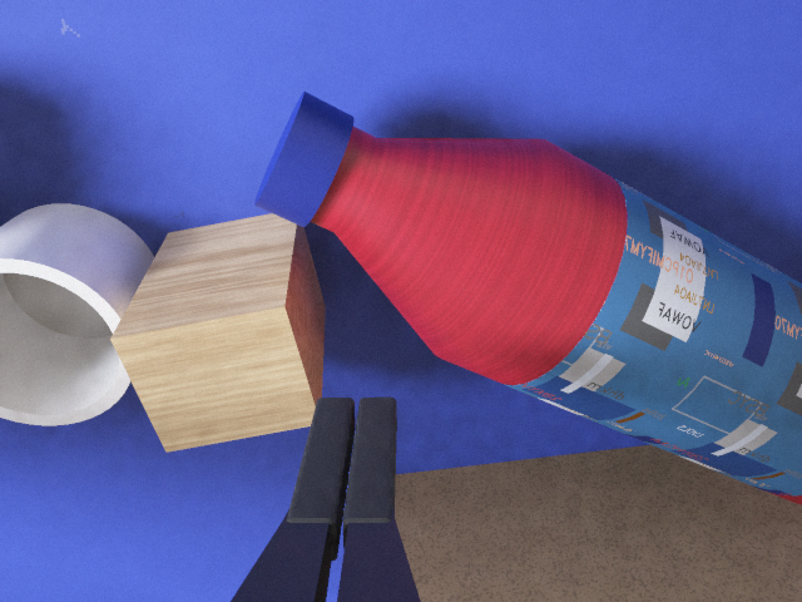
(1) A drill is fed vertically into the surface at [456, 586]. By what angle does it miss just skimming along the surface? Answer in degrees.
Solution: about 0°
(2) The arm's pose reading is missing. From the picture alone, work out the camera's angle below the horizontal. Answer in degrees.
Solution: about 59°
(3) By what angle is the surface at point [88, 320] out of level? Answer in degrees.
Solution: about 0°
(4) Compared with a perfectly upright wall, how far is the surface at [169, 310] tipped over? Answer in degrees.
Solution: about 0°
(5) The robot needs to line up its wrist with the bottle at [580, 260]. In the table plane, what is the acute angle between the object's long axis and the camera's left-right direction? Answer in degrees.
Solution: about 29°
